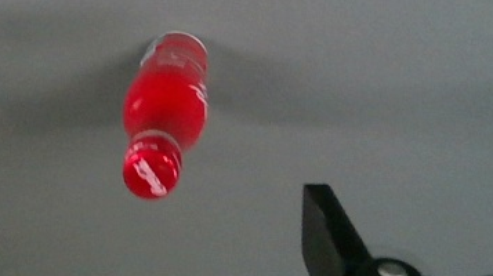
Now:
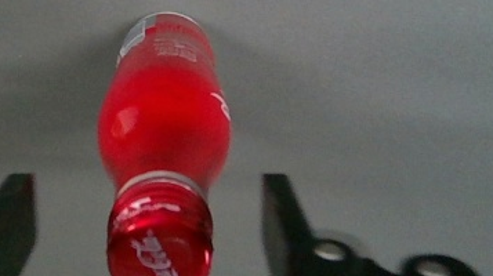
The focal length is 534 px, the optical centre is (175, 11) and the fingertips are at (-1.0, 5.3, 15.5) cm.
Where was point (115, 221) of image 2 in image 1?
[126, 157]
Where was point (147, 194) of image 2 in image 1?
[142, 140]
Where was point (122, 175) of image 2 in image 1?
[133, 133]
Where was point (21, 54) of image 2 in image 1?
[74, 70]
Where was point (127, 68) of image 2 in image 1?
[141, 73]
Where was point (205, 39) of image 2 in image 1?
[201, 50]
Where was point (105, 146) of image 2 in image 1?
[126, 119]
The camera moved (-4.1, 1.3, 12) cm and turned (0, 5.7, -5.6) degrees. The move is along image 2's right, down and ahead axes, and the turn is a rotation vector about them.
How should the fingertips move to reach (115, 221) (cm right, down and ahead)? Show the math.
Match in image 1: (126, 157)
Lens distortion: small
With the camera's turn undone = (126, 157) rotated by (0, -5.7, 5.6) degrees = (57, 151)
Shift in y = 151 - 221 = -70 px
Pixels from centre = 151 - 11 = 140 px
Depth = (focal length * move down - pixels from centre * move ahead) / shift = (534 * 1.3 - 140 * 12) / (-70) = (694.2 - 1680) / (-70) = -985.8 / (-70) = 14.1 cm
Right of the camera = (x - centre x) * depth / focal length = (115 - 175) * 14.1 / 534 = -1.6 cm
Down from the camera = (y - centre y) * depth / focal length = (221 - 11) * 14.1 / 534 = 5.5 cm
Offset = (right, down, depth) - fingertips = (-1.6, 5.5, 14.1) - (-1.0, 5.3, 15.5) = (-0.6, 0.2, -1.4) cm
If I closed now, would that point be between the fingertips? yes
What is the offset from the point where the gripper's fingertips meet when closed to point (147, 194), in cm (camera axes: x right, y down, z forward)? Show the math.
Match in image 1: (142, 140)
Lens distortion: small
With the camera's turn undone = (142, 140) rotated by (0, -5.7, 5.6) degrees = (76, 135)
Shift in x = 76 - 147 = -71 px
Pixels from centre = 76 - 175 = -99 px
Depth = (focal length * move right - pixels from centre * move ahead) / shift = (534 * (-4.1) - (-99) * 12) / (-71) = (-2189.4 - (-1188)) / (-71) = -1001.4 / (-71) = 14.1 cm
Right of the camera = (x - centre x) * depth / focal length = (147 - 175) * 14.1 / 534 = -0.7 cm
Down from the camera = (y - centre y) * depth / focal length = (194 - 11) * 14.1 / 534 = 4.8 cm
Offset = (right, down, depth) - fingertips = (-0.7, 4.8, 14.1) - (-1.0, 5.3, 15.5) = (0.3, -0.5, -1.4) cm
If I closed now, would that point be between the fingertips? yes
